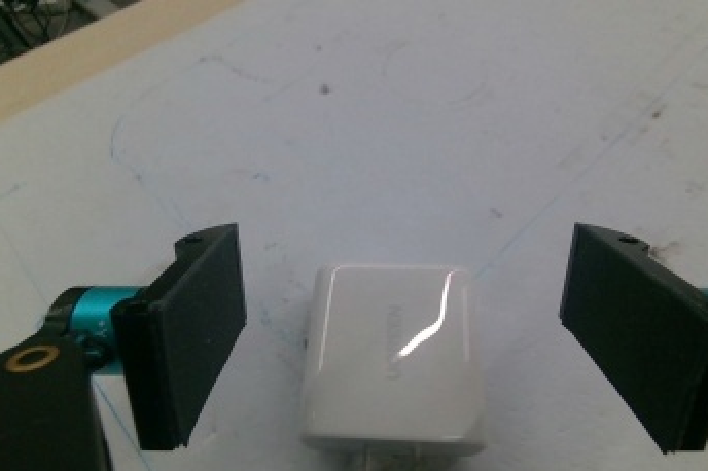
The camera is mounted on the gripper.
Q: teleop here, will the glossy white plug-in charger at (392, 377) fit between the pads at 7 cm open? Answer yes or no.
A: Yes.
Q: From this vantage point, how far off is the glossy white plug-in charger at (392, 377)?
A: 0.114 m.
